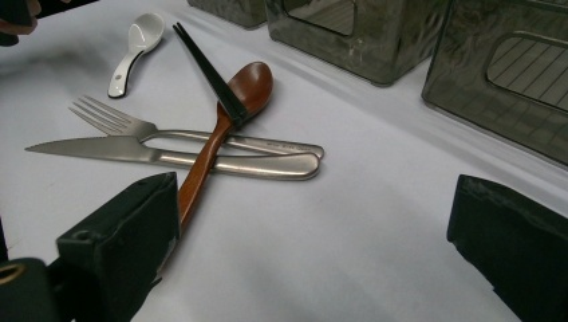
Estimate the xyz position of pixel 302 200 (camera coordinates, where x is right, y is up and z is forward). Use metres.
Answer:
(0.010, -0.023, 0.168)

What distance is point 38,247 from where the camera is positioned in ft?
0.546

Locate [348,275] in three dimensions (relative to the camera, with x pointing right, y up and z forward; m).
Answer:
(0.031, -0.054, 0.137)

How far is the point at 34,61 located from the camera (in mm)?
341

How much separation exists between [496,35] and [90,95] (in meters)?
0.320

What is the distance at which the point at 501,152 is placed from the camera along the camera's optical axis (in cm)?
17.4

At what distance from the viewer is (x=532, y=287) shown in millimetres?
65

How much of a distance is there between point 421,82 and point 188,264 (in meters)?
0.209

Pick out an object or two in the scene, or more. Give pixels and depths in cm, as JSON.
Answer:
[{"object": "knife", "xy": [166, 157], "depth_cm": 19.7}, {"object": "steel fork", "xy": [135, 128], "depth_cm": 22.6}, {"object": "wooden spoon", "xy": [221, 128], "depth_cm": 20.4}]

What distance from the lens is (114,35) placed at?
36.6cm

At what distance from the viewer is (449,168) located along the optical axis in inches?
6.70

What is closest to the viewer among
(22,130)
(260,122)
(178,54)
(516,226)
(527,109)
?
(516,226)

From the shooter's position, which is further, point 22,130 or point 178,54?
point 178,54

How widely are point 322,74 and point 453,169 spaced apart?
13.1 cm

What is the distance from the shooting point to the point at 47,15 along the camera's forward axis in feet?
1.479

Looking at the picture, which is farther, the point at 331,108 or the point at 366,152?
the point at 331,108

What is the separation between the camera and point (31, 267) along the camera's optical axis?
0.163ft

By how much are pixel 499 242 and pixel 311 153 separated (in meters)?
0.121
